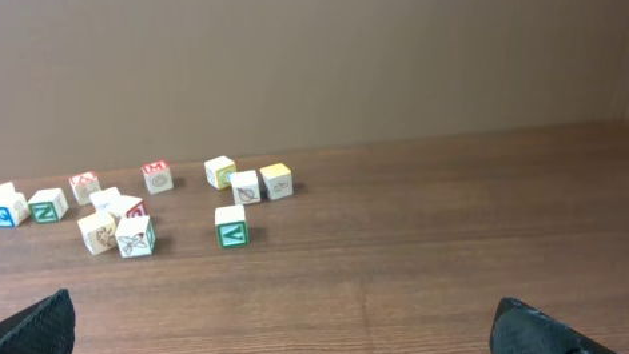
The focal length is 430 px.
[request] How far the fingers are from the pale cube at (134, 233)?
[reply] Something like 37.1 centimetres.
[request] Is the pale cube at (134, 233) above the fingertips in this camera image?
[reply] Yes.
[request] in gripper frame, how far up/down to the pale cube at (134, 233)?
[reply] Go 17.6 centimetres down.
